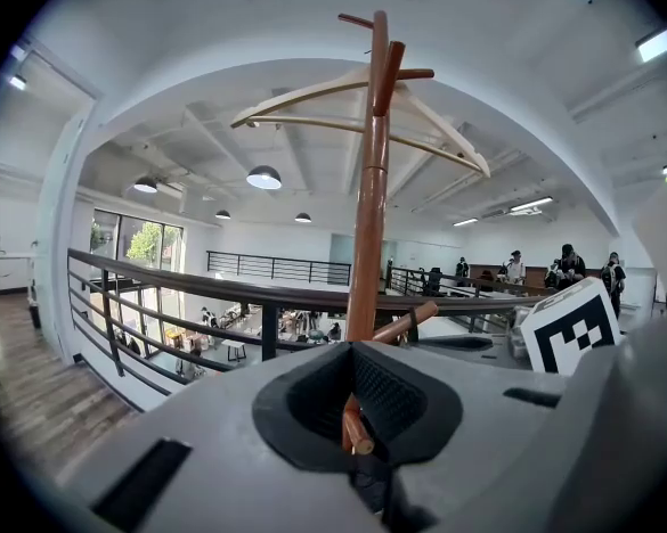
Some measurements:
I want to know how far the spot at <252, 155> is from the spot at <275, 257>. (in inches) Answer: My estimate is 127.3 inches.
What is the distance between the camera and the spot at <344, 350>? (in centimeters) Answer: It's about 10.1 centimeters away.
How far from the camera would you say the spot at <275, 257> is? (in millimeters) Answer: Roughly 5655 millimeters from the viewpoint.
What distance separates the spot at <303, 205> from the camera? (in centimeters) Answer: Looks like 525.6 centimeters.
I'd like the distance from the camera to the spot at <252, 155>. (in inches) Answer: That's 128.8 inches.
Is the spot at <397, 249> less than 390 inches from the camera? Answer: yep
